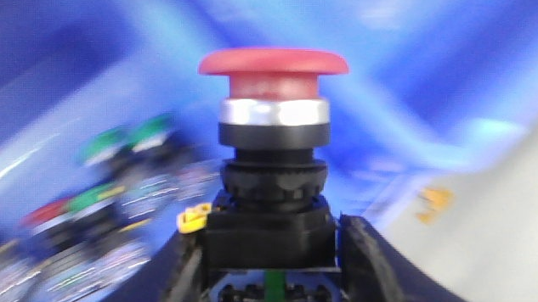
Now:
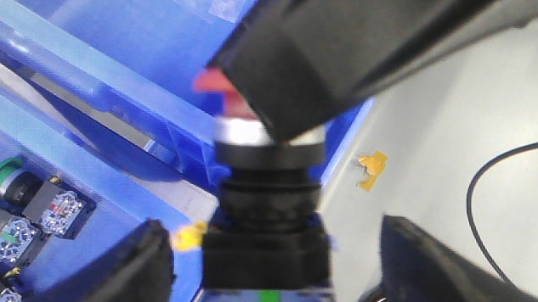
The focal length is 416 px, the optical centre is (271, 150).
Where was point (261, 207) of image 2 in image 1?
moved
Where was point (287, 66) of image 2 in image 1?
moved
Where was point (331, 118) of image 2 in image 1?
moved
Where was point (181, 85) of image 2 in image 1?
hidden
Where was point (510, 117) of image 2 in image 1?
out of view
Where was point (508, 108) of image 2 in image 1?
out of view
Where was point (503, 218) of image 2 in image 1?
out of view
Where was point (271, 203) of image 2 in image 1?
moved
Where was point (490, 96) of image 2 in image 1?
out of view
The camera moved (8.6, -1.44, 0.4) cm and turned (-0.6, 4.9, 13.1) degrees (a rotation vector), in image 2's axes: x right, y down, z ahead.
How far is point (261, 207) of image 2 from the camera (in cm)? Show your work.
In image 1: it moved, so can't triangulate
Estimated depth: about 10.2 cm
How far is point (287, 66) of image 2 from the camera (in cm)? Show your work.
In image 1: it moved, so can't triangulate
Estimated depth: about 8.2 cm
